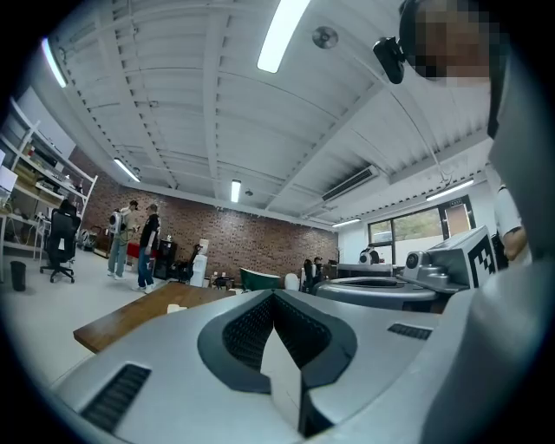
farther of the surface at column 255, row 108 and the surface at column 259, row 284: surface at column 259, row 284
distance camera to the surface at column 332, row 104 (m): 1.25
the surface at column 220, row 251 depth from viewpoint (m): 3.71
